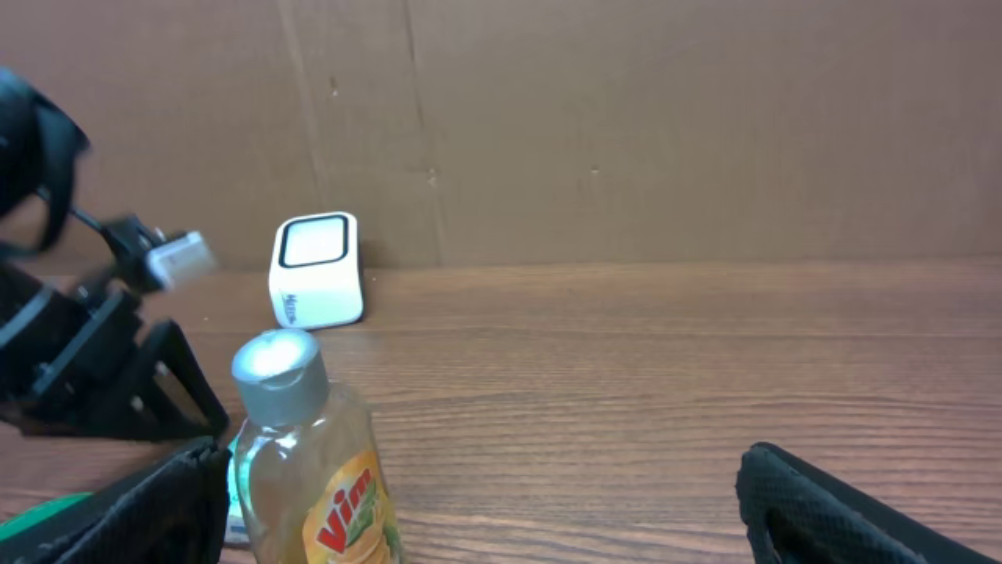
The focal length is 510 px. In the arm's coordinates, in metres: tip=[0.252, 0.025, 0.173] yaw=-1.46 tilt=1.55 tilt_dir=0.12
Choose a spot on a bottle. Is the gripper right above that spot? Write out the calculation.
Bottle: pixel (310, 486)
Where the gripper would land: below the picture
Gap right in the picture ~ -0.076 m
Gap up in the picture ~ 0.066 m
Picture right, in the arm's axes = (cos(yaw), sin(yaw)) = (cos(-1.46), sin(-1.46)) = (0.111, -0.994)
Picture up, in the arm's axes = (-sin(yaw), cos(yaw)) = (0.994, 0.111)
Move = gap right * picture right + gap up * picture up = -0.076 * (0.111, -0.994) + 0.066 * (0.994, 0.111) = (0.057, 0.083) m
Goal = tip + move = (0.252, 0.025) + (0.057, 0.083) = (0.309, 0.108) m
Length of the move = sqrt(0.057**2 + 0.083**2) = 0.101 m
Lined up (within 0.02 m)? 0.101 >= 0.02, so no
